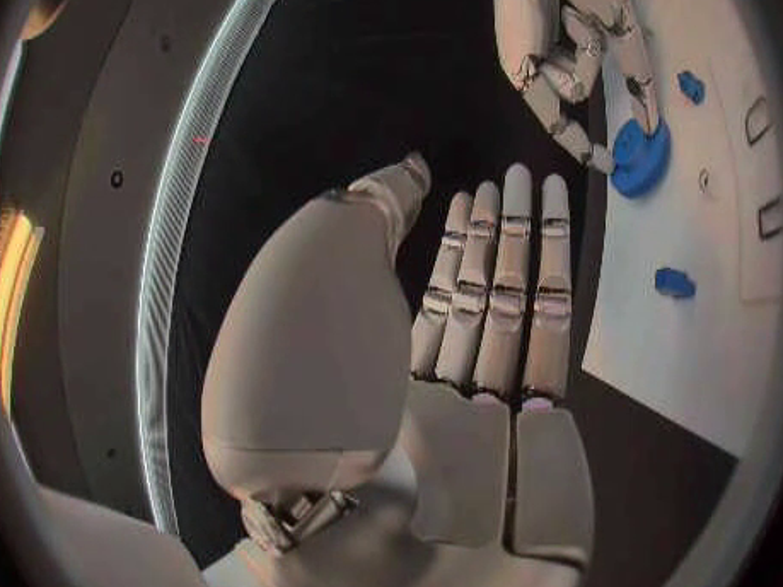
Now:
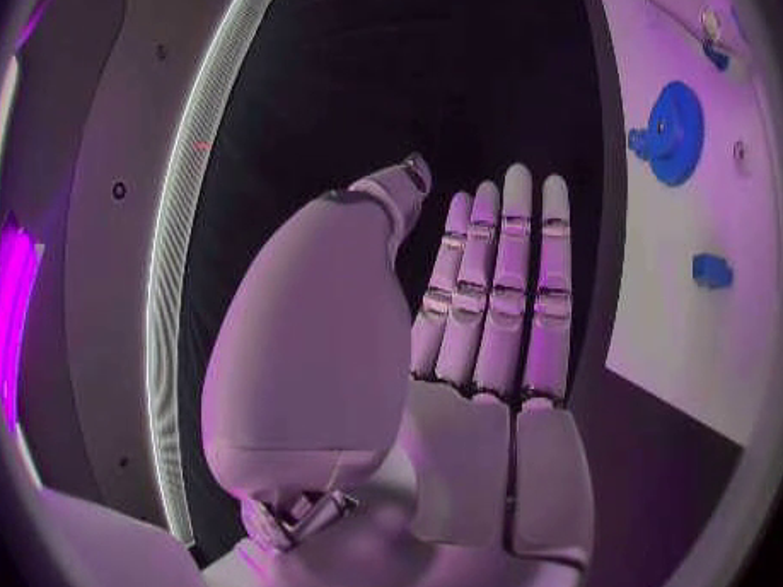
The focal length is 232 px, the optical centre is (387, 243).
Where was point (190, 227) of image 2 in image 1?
[186, 221]
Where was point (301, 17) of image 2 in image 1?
[304, 20]
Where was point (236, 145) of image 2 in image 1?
[235, 142]
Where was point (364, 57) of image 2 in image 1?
[365, 63]
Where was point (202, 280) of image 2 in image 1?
[196, 275]
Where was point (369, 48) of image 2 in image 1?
[370, 55]
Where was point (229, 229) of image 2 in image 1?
[226, 225]
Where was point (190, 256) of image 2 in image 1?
[184, 251]
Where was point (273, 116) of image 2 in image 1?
[274, 116]
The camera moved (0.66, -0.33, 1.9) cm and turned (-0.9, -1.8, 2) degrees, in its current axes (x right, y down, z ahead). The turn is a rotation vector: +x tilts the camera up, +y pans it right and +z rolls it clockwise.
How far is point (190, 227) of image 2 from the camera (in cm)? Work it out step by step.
In image 1: (186, 221)
Lens distortion: too large to triangulate
Depth ≈ 109.0 cm
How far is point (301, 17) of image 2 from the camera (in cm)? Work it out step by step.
In image 1: (304, 20)
Lens distortion: too large to triangulate
Depth ≈ 86.9 cm
